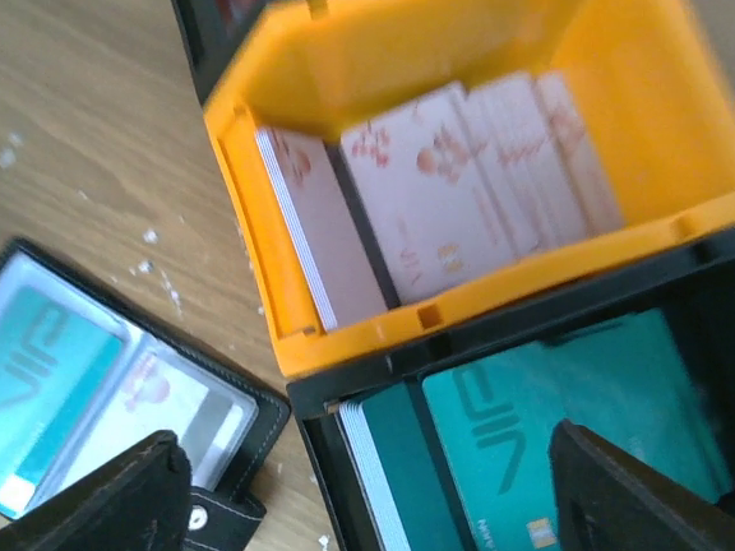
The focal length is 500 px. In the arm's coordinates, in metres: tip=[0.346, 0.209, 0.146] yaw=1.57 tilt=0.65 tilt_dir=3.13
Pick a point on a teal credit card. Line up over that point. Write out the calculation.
Teal credit card: at (29, 380)
Where the gripper would land: (370, 423)
Error right in the image ~ -0.147 m
Error up in the image ~ 0.014 m
Image right, in the arm's axes = (cos(yaw), sin(yaw)) = (cos(1.57), sin(1.57)) = (0.001, 1.000)
Image up, in the arm's axes = (-sin(yaw), cos(yaw)) = (-1.000, 0.001)
Move = error right * image right + error up * image up = -0.147 * (0.001, 1.000) + 0.014 * (-1.000, 0.001) = (-0.014, -0.147) m
New position = tip + move = (0.346, 0.209) + (-0.014, -0.147) = (0.332, 0.062) m
Distance to move = sqrt((-0.014)**2 + (-0.147)**2) = 0.148 m
Lined up to begin with (within 0.02 m)? 0.148 >= 0.02, so no
